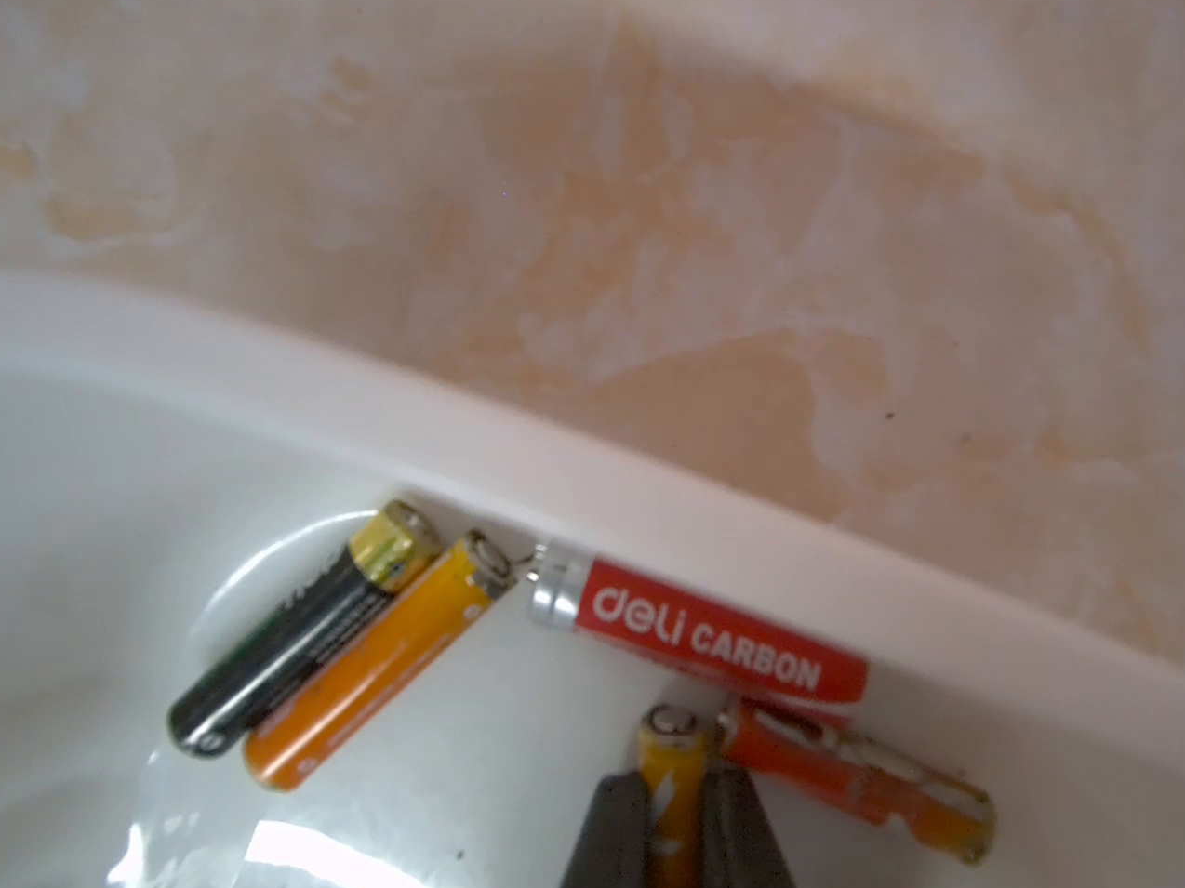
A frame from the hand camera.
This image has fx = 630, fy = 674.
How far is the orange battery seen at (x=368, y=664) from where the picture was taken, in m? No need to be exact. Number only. 0.09
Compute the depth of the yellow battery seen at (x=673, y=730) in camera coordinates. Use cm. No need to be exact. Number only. 9
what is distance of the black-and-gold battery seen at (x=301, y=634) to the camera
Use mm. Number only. 87
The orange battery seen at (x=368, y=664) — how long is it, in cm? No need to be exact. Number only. 4
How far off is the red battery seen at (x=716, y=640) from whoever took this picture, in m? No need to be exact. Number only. 0.09
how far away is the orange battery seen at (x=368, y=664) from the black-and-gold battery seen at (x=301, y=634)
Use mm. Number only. 10
